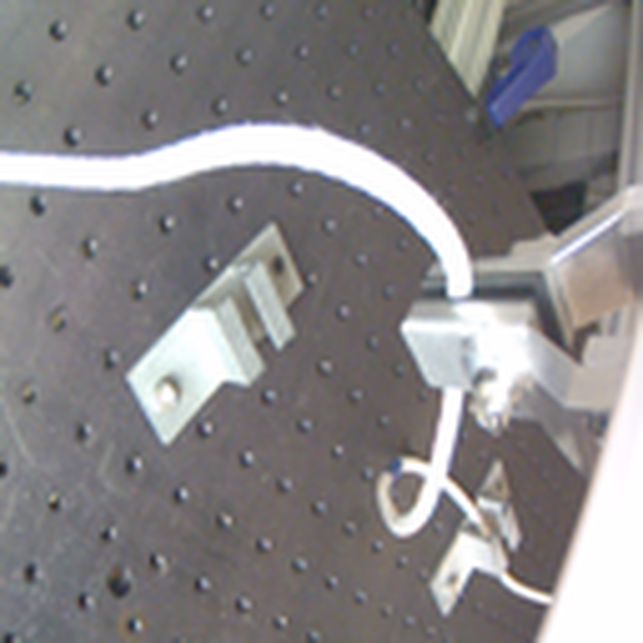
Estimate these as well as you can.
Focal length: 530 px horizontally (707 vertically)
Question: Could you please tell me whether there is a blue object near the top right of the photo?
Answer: Yes, there is.

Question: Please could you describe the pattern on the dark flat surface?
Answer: A regular grid of small holes

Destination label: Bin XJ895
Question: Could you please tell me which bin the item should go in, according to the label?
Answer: XJ895

Question: Checking: how far is the fixture at 213,339 from my camera right now?
Answer: 0.219 m

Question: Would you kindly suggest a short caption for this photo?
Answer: White cable and metal brackets on a workbench

